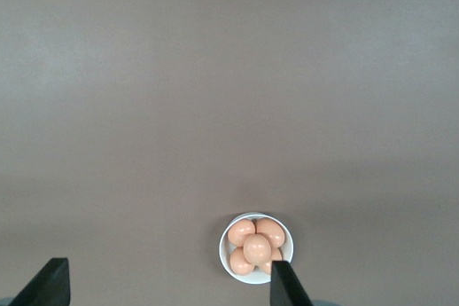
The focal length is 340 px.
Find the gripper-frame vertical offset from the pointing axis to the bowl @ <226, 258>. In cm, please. Shift 17.7 cm down.
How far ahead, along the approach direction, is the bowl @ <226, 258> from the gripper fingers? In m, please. The bowl @ <226, 258>: 0.381 m.
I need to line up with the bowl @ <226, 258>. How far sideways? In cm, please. About 6.4 cm right.
